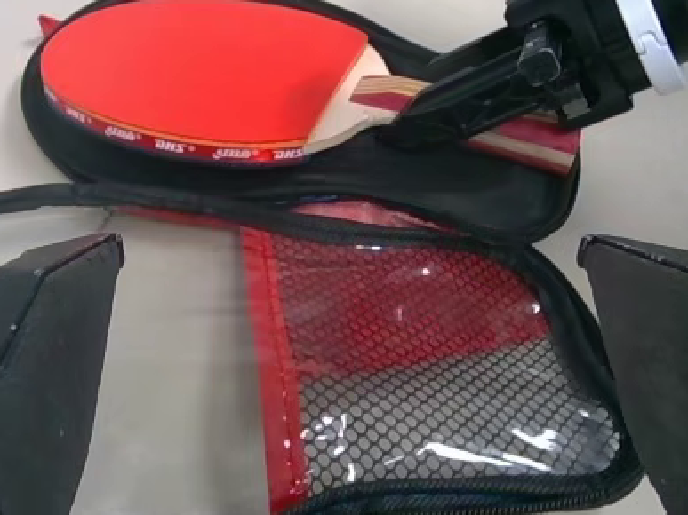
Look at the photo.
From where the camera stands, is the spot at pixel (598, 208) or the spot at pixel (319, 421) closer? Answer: The spot at pixel (319, 421).
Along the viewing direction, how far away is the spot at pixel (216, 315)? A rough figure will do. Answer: Approx. 265 mm.
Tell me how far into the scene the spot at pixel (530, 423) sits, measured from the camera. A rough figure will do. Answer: Approx. 232 mm.
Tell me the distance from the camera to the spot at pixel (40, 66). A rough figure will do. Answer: Approx. 318 mm.
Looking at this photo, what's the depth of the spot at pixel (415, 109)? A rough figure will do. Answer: Approx. 290 mm.
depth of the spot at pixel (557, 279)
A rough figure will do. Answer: Approx. 264 mm.
